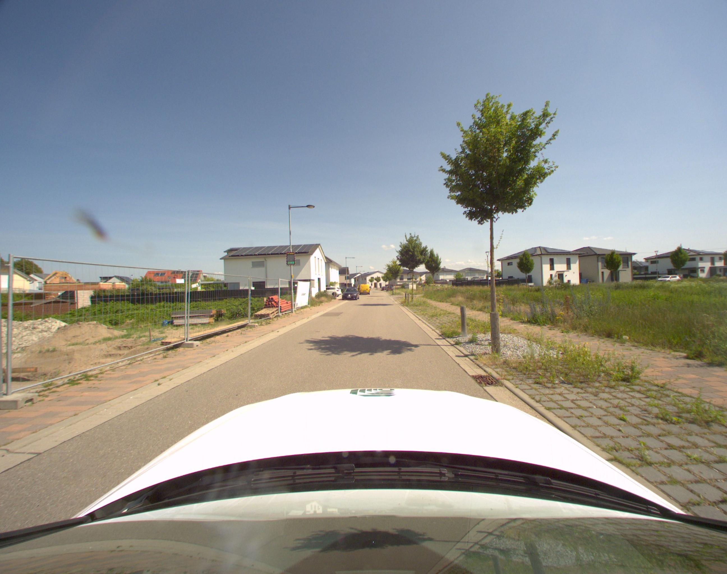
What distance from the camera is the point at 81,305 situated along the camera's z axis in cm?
3093

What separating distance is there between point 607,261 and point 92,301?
7266cm

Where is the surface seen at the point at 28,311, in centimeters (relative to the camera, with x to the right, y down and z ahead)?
(-3238, 245, 2588)

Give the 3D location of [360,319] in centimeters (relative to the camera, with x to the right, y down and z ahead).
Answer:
(-39, 158, 1255)

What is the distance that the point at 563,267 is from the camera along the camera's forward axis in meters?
51.7

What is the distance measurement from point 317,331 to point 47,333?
20775 mm

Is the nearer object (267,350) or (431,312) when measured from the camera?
(267,350)

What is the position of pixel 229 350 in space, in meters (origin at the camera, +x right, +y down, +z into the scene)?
(-3.40, 1.58, 6.66)

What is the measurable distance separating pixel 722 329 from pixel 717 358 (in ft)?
3.35

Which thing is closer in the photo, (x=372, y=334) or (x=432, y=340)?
(x=432, y=340)

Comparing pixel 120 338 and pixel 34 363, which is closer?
pixel 34 363

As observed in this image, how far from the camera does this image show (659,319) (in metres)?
6.11

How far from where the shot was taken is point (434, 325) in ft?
33.1

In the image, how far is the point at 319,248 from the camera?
128 feet

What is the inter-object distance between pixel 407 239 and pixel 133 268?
19551 mm

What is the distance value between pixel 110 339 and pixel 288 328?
16.2m

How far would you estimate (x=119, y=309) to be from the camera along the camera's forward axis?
2830 centimetres

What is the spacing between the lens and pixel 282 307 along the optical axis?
1454 centimetres

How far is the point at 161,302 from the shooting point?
98.0 feet

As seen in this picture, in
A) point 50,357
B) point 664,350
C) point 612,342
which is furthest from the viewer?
point 50,357

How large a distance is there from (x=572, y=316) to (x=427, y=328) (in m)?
4.27

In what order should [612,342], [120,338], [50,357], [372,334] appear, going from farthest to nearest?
[120,338] > [50,357] > [372,334] > [612,342]

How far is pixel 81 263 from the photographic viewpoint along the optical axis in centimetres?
452
